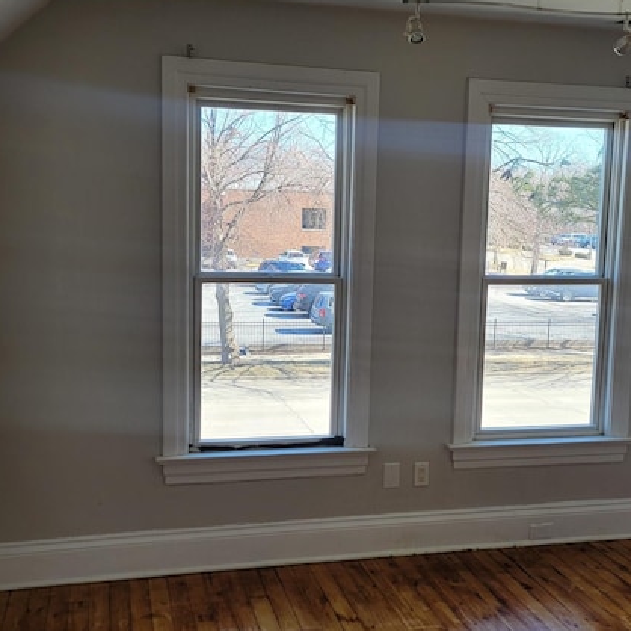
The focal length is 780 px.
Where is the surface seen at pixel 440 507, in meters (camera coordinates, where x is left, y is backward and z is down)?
(-0.61, -3.76, 0.93)

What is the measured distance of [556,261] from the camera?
378 centimetres

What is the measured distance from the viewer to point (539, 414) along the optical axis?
385 cm

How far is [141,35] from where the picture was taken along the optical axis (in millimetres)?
3213

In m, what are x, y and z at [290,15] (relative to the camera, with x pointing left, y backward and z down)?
(0.11, -3.31, -1.29)

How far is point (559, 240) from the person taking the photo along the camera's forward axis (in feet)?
12.3

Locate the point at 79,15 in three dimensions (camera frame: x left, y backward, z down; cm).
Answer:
(95, -315, -121)

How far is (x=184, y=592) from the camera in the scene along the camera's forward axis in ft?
11.0

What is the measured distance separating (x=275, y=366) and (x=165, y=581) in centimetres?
105

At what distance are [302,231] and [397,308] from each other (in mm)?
565

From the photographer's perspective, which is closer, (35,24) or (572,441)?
(35,24)

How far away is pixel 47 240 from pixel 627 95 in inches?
107

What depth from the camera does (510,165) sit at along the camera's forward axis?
366 cm

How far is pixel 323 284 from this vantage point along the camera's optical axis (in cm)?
355

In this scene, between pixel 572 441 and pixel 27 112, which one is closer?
pixel 27 112

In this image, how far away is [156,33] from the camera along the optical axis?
3.22 meters

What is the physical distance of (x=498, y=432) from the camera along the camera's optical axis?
3787 millimetres

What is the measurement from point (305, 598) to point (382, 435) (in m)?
0.80

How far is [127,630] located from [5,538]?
2.34 ft

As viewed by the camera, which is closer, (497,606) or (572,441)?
(497,606)

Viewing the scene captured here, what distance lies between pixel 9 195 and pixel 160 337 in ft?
2.72
